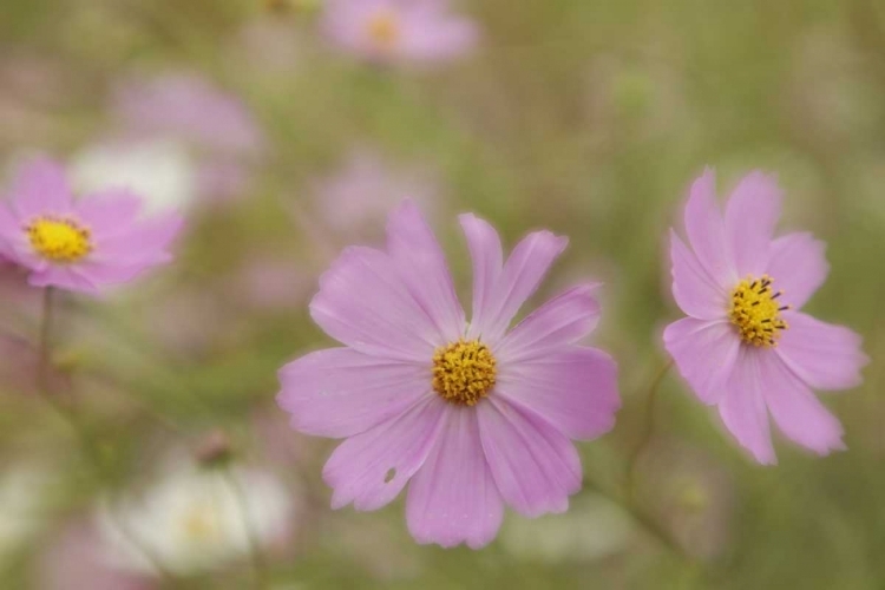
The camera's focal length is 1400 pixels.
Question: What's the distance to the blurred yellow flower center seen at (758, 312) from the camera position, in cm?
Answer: The blurred yellow flower center seen at (758, 312) sits 30.6 cm from the camera.

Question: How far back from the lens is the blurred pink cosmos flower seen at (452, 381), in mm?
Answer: The camera is separated from the blurred pink cosmos flower seen at (452, 381) by 295 mm.

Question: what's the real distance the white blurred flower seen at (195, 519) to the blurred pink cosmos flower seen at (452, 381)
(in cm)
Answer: Measured in 3D, the distance from the white blurred flower seen at (195, 519) to the blurred pink cosmos flower seen at (452, 381) is 19.3 cm.

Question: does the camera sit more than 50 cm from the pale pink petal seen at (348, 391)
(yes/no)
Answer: No.

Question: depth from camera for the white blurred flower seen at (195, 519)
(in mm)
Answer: Measured from the camera, the white blurred flower seen at (195, 519) is 460 mm away.

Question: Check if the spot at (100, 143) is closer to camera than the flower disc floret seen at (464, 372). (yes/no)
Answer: No.

